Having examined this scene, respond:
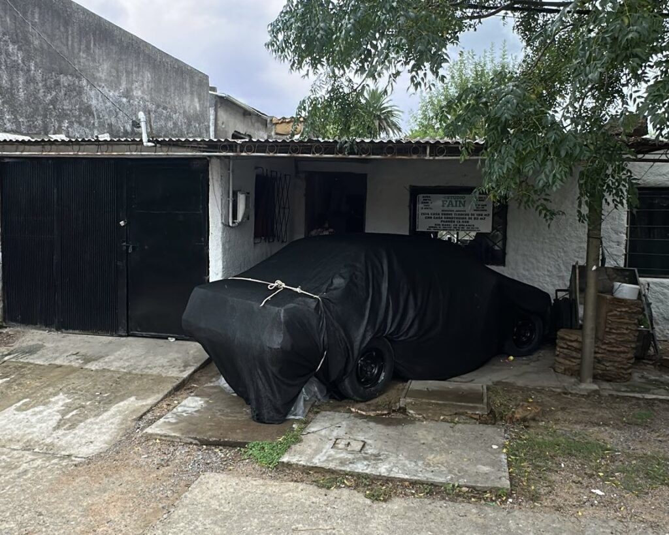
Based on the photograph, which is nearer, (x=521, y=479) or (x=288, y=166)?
(x=521, y=479)

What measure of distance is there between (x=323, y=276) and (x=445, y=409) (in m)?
1.65

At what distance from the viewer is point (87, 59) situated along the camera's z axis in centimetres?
1073

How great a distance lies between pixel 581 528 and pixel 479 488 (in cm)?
66

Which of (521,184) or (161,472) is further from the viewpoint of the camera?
(521,184)

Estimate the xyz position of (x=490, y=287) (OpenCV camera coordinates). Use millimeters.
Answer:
(1742, 223, 6383)

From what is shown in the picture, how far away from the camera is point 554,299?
7730mm

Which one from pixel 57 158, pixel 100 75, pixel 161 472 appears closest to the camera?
pixel 161 472

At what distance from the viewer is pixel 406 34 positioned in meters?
4.81

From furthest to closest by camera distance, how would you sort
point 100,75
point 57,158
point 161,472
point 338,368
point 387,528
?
1. point 100,75
2. point 57,158
3. point 338,368
4. point 161,472
5. point 387,528

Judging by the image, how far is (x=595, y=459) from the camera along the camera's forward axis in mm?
4348

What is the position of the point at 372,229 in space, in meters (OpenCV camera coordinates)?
(0.56, -0.57, 8.47)

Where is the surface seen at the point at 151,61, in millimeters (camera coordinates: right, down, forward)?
(-4009, -4525, 12531)

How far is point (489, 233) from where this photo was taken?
810cm

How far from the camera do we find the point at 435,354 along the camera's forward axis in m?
5.84

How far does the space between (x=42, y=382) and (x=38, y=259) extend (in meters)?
2.40

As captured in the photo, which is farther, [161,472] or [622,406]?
[622,406]

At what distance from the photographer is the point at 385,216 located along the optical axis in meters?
8.40

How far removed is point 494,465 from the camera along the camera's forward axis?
13.5 feet

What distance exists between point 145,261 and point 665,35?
19.7ft

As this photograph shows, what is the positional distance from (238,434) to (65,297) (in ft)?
13.8

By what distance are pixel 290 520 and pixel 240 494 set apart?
488 mm

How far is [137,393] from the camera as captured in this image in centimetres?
568
